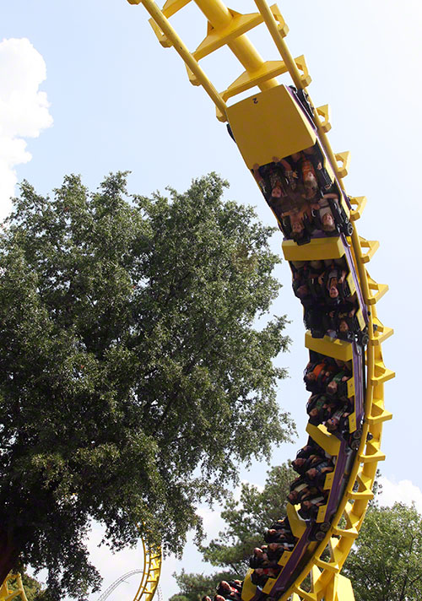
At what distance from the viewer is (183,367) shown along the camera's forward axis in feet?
34.3

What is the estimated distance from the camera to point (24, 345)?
9.18 meters

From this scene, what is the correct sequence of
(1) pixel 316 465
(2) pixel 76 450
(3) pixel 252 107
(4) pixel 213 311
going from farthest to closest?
(4) pixel 213 311 → (2) pixel 76 450 → (1) pixel 316 465 → (3) pixel 252 107

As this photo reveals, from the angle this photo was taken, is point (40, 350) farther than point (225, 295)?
No

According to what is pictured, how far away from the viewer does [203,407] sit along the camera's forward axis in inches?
399

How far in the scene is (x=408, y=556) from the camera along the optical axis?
14.5 meters

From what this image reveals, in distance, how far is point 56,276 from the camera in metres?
10.7

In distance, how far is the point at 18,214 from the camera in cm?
1152

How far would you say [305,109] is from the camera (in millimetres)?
3941

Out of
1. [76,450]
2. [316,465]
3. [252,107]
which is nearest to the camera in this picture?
[252,107]

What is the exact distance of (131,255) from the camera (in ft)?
37.8

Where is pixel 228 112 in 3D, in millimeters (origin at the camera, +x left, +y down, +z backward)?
(-130, -1410, -3869)

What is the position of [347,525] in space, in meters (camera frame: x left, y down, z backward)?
(-1.39, 2.30, -5.27)

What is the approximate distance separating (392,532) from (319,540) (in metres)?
11.8

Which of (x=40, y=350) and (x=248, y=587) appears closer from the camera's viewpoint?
(x=248, y=587)

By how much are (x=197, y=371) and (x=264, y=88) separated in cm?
667

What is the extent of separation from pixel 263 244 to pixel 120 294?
14.7 feet

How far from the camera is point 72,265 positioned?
10.4 m

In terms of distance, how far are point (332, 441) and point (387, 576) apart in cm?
1226

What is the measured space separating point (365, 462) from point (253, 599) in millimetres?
1990

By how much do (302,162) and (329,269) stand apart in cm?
97

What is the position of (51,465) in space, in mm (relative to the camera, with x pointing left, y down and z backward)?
(2529, 2609, -8148)

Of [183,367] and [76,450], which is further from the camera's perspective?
[183,367]
